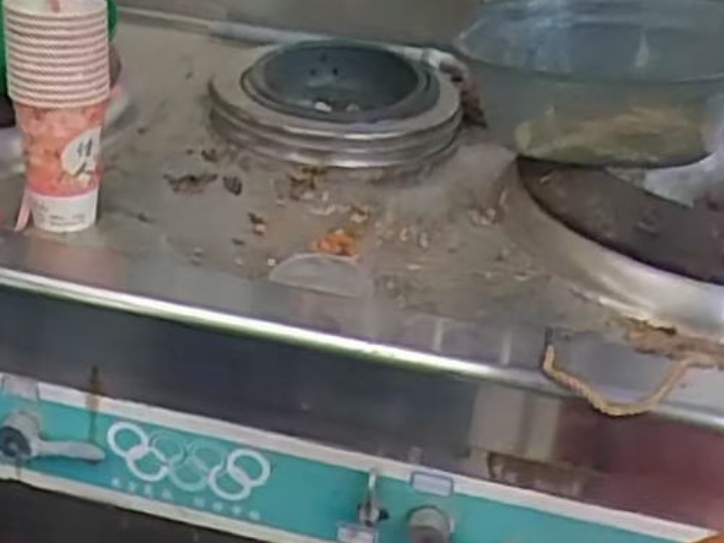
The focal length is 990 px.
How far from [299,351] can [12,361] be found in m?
0.266

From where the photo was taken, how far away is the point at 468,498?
0.807 m

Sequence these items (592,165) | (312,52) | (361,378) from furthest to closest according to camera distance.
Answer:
(312,52) → (592,165) → (361,378)

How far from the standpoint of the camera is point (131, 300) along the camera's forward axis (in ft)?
2.568

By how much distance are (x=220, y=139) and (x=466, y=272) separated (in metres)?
0.347

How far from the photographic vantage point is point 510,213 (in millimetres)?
1030

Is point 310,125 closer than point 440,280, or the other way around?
point 440,280

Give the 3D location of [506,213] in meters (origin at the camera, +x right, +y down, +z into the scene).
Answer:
(0.149, -0.060, 1.032)

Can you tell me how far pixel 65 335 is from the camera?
80.3cm

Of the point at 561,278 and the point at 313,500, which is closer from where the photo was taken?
the point at 313,500

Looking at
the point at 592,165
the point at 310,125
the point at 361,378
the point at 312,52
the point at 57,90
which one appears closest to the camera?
the point at 361,378

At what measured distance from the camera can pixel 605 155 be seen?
980 millimetres

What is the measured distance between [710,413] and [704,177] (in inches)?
13.10

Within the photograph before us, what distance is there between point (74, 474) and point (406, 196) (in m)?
0.455

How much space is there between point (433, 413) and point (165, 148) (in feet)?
1.639

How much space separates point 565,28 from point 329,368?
62.4cm

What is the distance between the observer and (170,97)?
1241mm

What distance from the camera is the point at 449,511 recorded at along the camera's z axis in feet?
2.678

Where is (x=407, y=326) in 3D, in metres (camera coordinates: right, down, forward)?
(0.035, 0.042, 0.769)

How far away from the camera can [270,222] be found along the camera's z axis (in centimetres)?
98.5

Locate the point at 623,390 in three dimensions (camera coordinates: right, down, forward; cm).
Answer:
(19.1, 8.7, 73.6)

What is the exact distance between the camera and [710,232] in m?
0.868

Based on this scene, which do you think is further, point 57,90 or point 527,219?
point 527,219
